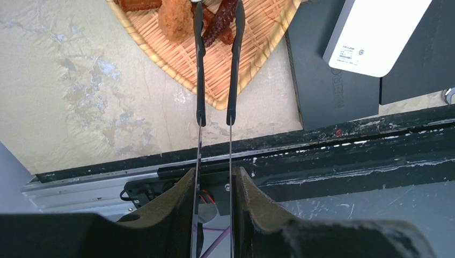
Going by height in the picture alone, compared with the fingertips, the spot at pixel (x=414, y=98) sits higher.
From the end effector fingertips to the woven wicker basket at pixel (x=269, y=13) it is 18.4 centimeters.
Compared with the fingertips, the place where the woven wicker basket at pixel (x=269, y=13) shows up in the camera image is higher.
